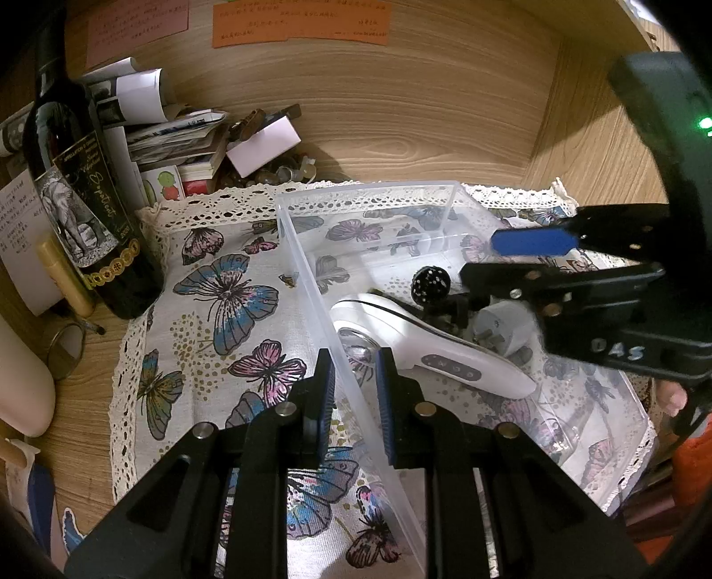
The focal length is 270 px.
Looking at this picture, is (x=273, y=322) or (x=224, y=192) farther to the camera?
(x=224, y=192)

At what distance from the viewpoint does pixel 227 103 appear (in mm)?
239

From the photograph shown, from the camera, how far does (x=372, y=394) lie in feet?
0.54

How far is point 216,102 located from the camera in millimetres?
233

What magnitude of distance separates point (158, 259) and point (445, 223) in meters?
0.29

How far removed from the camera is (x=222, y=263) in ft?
0.73

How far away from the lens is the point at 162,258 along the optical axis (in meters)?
0.22

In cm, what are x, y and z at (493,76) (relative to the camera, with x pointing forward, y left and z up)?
(27.7, -20.6, 31.7)

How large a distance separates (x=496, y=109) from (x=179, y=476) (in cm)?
50.8

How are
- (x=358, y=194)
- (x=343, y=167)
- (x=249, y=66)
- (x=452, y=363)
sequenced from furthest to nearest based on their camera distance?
(x=343, y=167), (x=249, y=66), (x=358, y=194), (x=452, y=363)

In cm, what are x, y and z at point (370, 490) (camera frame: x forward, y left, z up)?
(12.4, -0.8, -11.4)

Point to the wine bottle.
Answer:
[89,214]

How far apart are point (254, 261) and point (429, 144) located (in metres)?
0.30

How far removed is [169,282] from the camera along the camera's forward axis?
215mm

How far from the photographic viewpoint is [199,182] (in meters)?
0.21

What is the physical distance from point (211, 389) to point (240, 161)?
0.684 ft

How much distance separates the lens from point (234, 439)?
0.07m

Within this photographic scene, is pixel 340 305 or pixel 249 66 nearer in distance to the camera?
pixel 340 305
